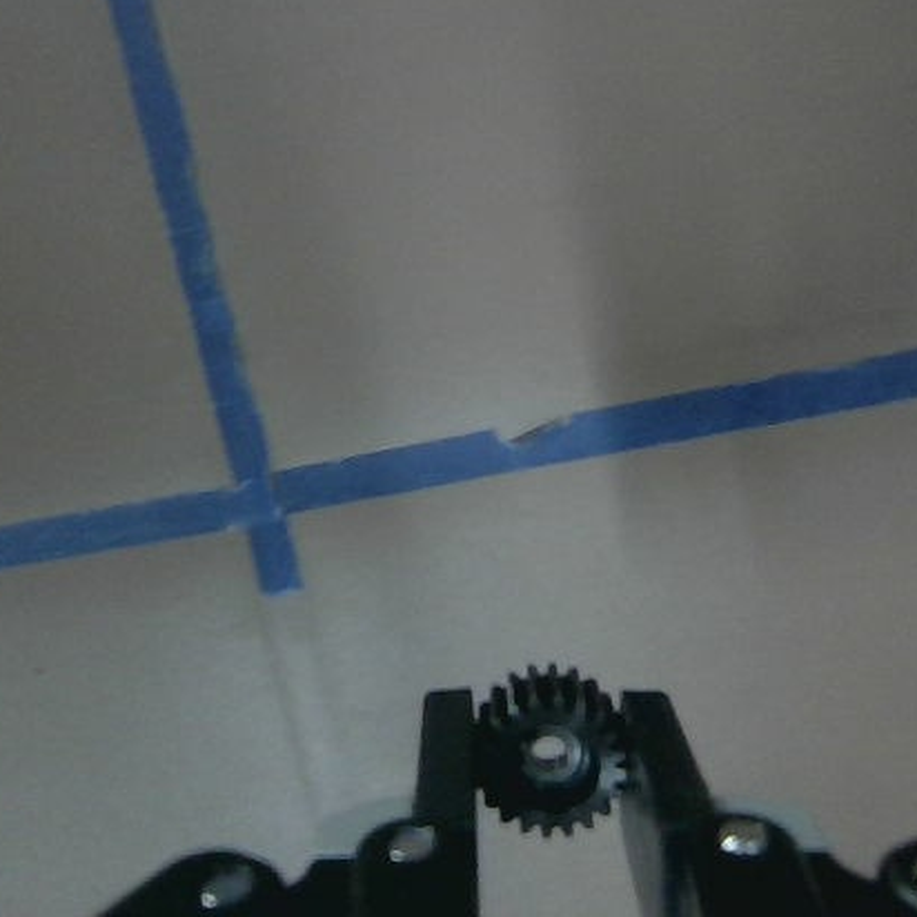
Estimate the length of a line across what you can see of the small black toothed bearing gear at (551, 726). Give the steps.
True span ≈ 2.3 cm
Endpoints: (551, 666), (551, 833)
Apparent span = 833 − 666 = 167 px
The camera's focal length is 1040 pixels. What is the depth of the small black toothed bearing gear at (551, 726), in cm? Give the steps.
Distance = focal length × true span ÷ apparent span = 1040 × 2.3 ÷ 167 = 14.3 cm
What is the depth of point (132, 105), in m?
0.22
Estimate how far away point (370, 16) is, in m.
0.21
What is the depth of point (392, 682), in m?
0.23
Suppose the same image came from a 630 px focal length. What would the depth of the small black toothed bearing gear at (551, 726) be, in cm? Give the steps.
Distance = focal length × true span ÷ apparent span = 630 × 2.3 ÷ 167 = 8.7 cm
